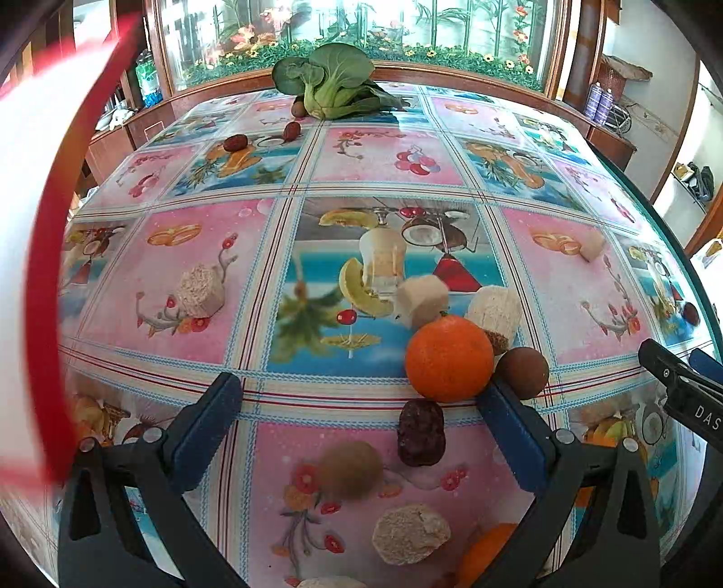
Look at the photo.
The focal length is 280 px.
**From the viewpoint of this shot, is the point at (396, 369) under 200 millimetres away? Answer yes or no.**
Yes

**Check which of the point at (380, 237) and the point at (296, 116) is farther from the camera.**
The point at (296, 116) is further away.

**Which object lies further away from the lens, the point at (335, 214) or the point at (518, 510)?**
It's the point at (335, 214).

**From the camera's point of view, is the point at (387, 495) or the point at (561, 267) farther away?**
My answer is the point at (561, 267).

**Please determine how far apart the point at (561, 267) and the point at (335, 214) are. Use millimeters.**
Close to 161 millimetres.

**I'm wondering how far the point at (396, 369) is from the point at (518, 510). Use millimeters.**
That's roughly 87 millimetres.

